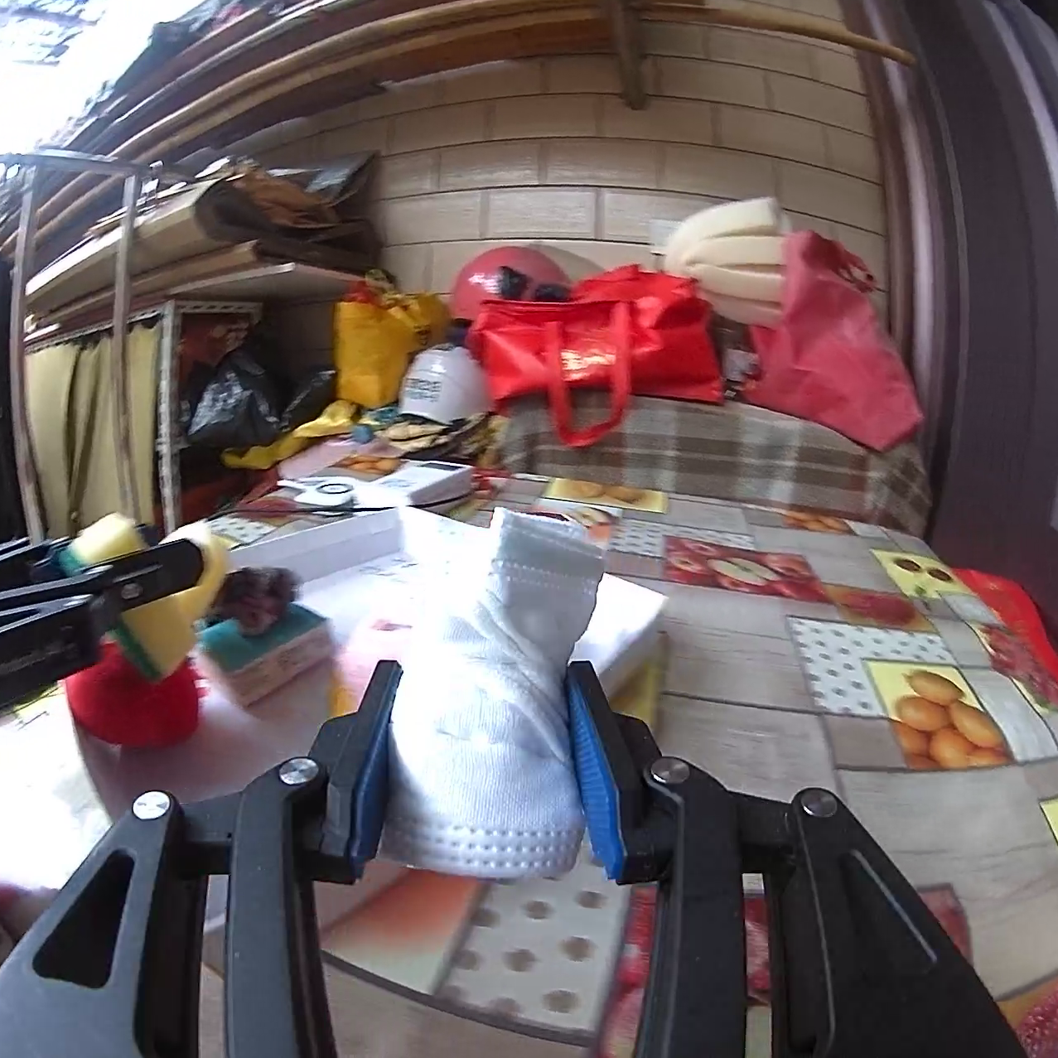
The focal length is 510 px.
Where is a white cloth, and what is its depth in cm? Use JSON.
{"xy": [482, 790], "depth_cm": 8.6}
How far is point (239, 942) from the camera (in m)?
0.042
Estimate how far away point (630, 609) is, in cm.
30.7
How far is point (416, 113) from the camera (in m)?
0.985
